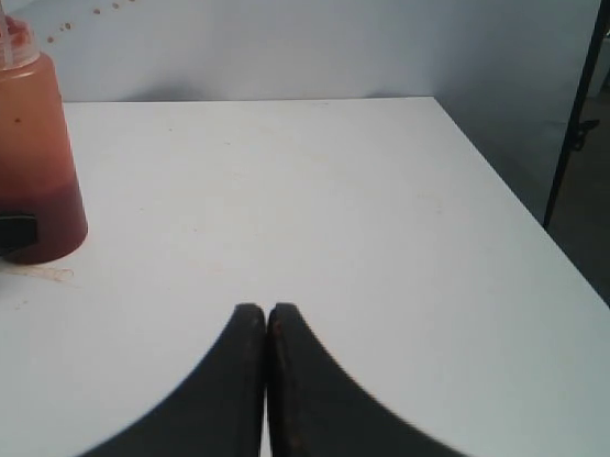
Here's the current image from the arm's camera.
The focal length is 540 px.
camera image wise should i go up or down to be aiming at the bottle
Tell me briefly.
Should be up.
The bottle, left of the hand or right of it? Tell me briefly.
Left, no doubt.
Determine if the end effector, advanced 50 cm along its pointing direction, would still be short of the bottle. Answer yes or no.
No.
